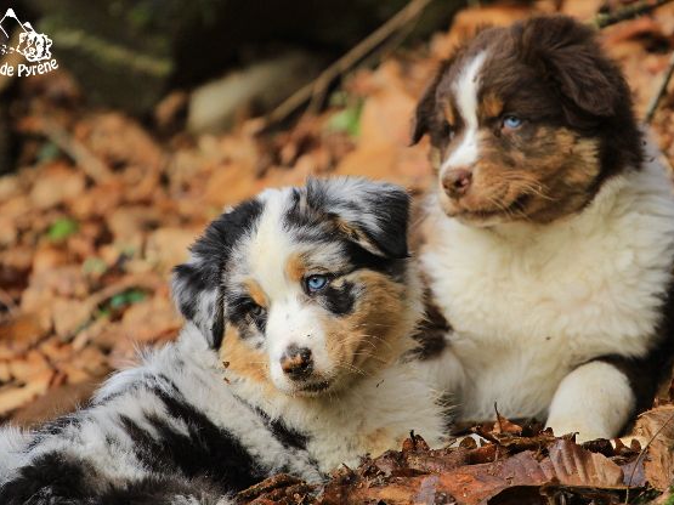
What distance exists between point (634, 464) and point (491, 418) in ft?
6.65

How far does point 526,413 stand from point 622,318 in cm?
78

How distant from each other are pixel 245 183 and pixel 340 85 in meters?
1.58

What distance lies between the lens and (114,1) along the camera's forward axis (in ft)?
33.2

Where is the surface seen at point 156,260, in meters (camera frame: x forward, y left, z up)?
(8.64, 1.67, -0.07)

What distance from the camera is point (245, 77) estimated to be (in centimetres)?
1072

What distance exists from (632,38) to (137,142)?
19.5 feet

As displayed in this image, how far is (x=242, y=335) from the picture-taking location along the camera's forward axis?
4200 mm

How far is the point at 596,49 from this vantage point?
5139 mm

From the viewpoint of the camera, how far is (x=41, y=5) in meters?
10.7

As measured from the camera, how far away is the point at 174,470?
12.3 ft

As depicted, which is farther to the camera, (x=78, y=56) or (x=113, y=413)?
(x=78, y=56)

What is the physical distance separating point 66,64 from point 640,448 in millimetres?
8855

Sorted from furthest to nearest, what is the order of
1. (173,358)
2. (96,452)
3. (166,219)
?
(166,219), (173,358), (96,452)

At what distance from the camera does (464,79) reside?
512 cm

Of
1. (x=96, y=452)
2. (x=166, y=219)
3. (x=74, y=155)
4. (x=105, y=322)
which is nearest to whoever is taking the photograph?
(x=96, y=452)

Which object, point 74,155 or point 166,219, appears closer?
point 166,219

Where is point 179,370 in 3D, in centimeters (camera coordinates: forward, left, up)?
(429, 73, -54)

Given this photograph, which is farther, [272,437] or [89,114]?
[89,114]

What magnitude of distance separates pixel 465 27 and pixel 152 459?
21.7 feet

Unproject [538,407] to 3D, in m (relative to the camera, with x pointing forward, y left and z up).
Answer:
(5.28, -1.15, -0.88)

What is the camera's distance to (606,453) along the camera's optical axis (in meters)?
3.64

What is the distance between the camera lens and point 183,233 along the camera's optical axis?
8918 mm
